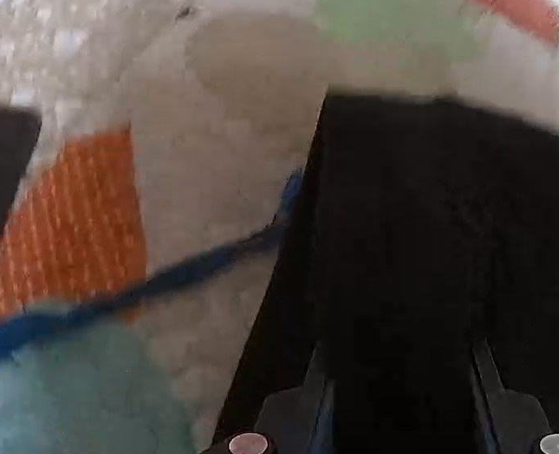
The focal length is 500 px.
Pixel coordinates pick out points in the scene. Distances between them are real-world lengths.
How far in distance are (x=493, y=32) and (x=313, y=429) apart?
0.896 ft

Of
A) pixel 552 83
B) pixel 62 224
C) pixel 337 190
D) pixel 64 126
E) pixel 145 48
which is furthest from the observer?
pixel 552 83

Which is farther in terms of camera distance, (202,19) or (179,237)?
(202,19)

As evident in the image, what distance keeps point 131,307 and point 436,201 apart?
0.095m

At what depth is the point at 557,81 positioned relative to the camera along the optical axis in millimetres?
254

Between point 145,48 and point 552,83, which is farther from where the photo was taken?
point 552,83

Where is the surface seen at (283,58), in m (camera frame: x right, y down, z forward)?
(0.000, -0.077, 0.222)

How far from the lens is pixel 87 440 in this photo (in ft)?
0.400

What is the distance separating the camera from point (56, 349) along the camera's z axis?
0.135 meters

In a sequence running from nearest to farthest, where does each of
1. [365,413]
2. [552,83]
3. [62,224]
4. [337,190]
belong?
[365,413], [337,190], [62,224], [552,83]

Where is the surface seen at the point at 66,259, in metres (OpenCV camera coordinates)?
(-0.070, 0.010, 0.153)

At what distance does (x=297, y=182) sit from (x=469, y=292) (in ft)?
0.260

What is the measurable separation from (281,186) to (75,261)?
7.8cm

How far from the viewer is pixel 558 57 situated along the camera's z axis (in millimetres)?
272

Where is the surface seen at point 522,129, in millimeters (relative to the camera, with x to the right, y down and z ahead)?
(84, -35, 159)

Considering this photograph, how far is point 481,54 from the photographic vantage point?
0.827 ft

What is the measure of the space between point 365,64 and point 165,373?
0.167m

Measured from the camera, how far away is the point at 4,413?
0.122 meters

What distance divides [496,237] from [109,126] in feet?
0.481

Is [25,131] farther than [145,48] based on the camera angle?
No

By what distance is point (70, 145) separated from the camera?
7.06 inches

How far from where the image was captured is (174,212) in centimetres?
16.9

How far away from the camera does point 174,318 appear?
0.478 feet
